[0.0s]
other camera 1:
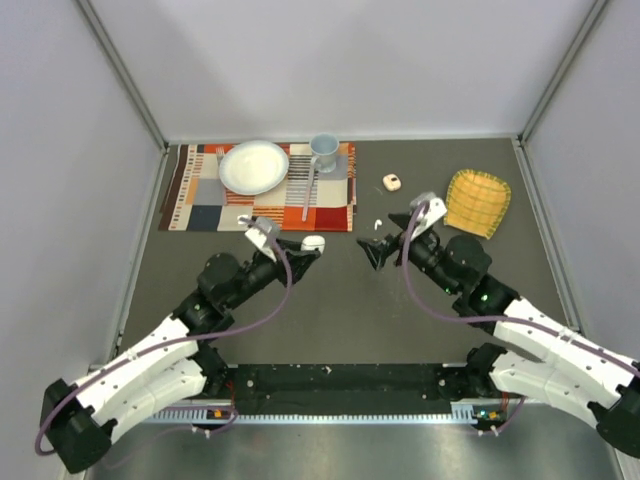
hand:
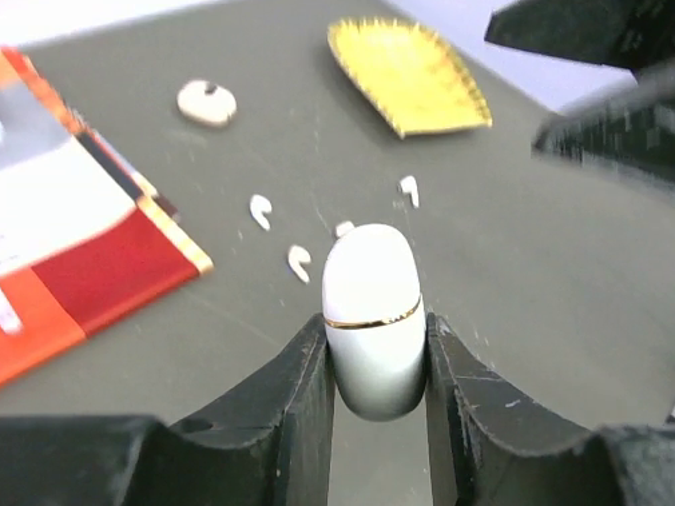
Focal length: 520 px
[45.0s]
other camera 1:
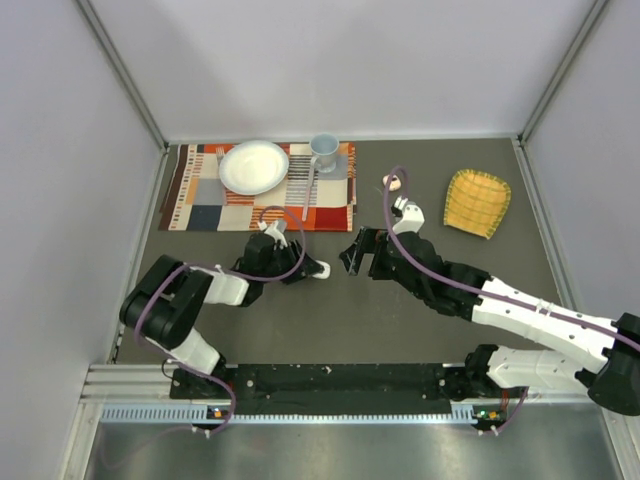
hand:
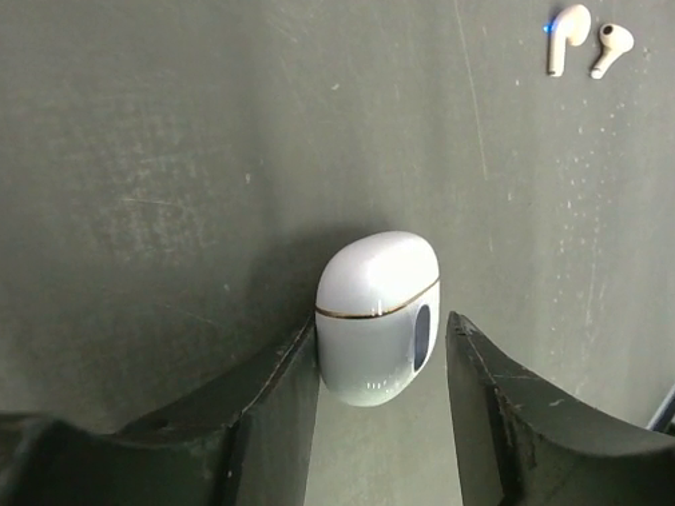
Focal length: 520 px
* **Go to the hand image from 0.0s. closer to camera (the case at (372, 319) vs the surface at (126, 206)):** The case at (372, 319)
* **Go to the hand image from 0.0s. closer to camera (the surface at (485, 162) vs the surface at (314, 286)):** The surface at (314, 286)
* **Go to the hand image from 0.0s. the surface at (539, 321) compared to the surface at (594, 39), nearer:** The surface at (594, 39)
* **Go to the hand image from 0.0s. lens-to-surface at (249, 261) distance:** 449 millimeters
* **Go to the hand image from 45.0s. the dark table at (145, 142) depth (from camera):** 116 millimeters
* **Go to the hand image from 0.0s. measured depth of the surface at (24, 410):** 342 millimeters
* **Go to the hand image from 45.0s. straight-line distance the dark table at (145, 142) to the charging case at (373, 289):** 63 millimeters
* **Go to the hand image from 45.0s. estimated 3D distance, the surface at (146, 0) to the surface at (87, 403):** 86 millimeters
